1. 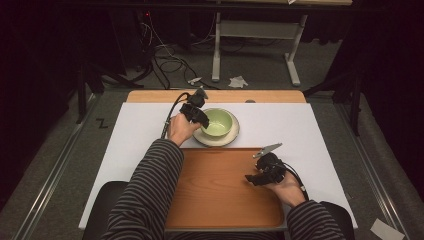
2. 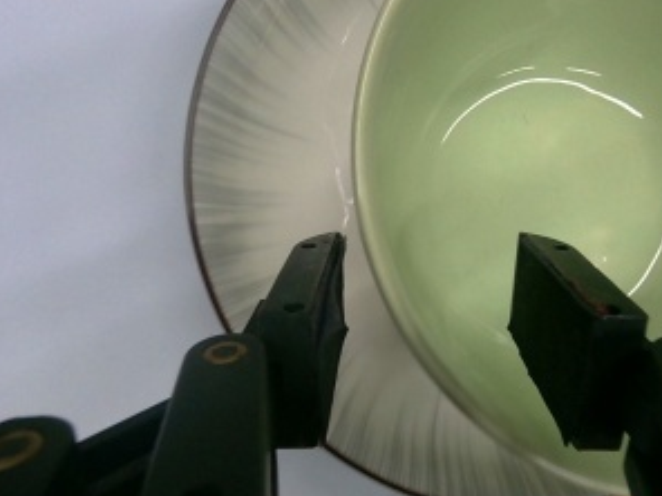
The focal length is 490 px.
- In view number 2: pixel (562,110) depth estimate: 16.9 centimetres
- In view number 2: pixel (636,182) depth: 16.9 centimetres
